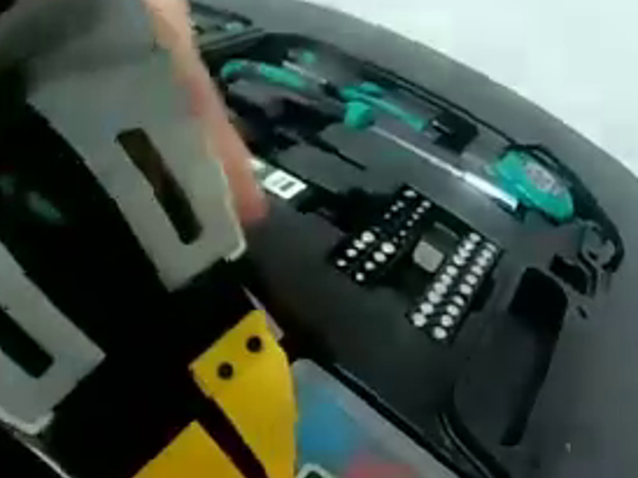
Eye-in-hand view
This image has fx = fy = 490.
<question>which of pixel (x=234, y=278) and pixel (x=3, y=348) does the camera see from farther away
Answer in a sentence.</question>
<answer>Of pixel (x=234, y=278) and pixel (x=3, y=348), the more remote from the camera is pixel (x=234, y=278).</answer>
<question>Is pixel (x=217, y=169) less than 50 mm from the camera? (Y/N)</question>
<answer>N</answer>
<question>How far is pixel (x=378, y=360) from me, looking through this camera? Answer in a sentence.</question>
<answer>From the viewpoint of this photo, pixel (x=378, y=360) is 167 mm away.</answer>
